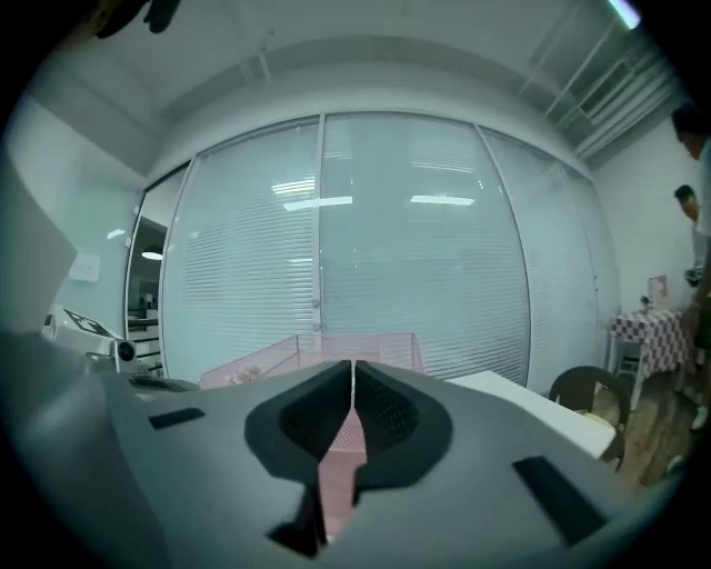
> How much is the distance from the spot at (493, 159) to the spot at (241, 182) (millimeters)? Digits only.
1610
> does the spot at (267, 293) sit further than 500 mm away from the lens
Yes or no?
yes
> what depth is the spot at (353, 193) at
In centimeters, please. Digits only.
76.7
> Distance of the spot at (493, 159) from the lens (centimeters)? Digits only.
77.7
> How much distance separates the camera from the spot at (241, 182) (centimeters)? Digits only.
80.4
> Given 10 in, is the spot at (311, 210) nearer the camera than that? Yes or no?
no
